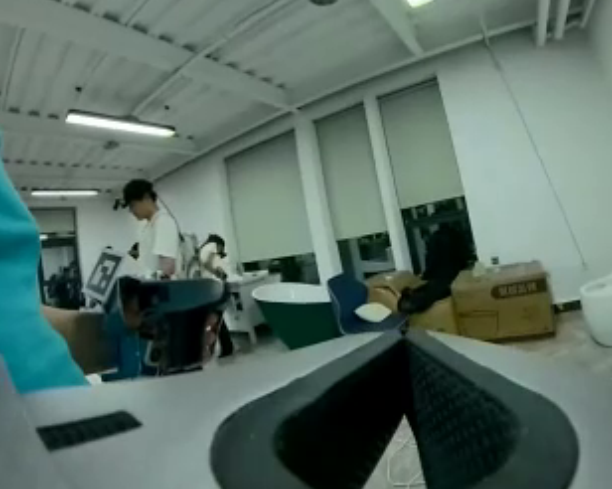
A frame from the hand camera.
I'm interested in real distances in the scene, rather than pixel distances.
(1) how far between the spot at pixel (201, 285) and the spot at pixel (310, 64)
Use a full sentence.
Solution: The vector from the spot at pixel (201, 285) to the spot at pixel (310, 64) has a length of 319 centimetres.
(2) how far between the spot at pixel (446, 269) and the spot at pixel (346, 154)
Use a full sentence.
Solution: The vector from the spot at pixel (446, 269) to the spot at pixel (346, 154) has a length of 176 centimetres.
(3) how far between the spot at pixel (306, 56) and the spot at pixel (521, 24)
Use a full sentence.
Solution: The vector from the spot at pixel (306, 56) to the spot at pixel (521, 24) has a length of 215 centimetres.
(4) Ranking the spot at pixel (521, 24) and the spot at pixel (346, 154) by distance from the camera, which comes out farther? Use a full sentence.
Solution: Comparing the spot at pixel (521, 24) with the spot at pixel (346, 154), the object at greater depth is the spot at pixel (346, 154).
(5) What's the distance to the spot at pixel (310, 64) from the camera position? Use a full sentence.
Solution: From the viewpoint of this photo, the spot at pixel (310, 64) is 290 centimetres away.
(6) The spot at pixel (306, 56) — depth? Use a full sentence.
Solution: The z-distance from the camera to the spot at pixel (306, 56) is 273 centimetres.
(7) Is it the spot at pixel (446, 269) or the spot at pixel (201, 285) that's farther from the camera? Use a full sentence.
Solution: Comparing the spot at pixel (446, 269) with the spot at pixel (201, 285), the object at greater depth is the spot at pixel (446, 269).
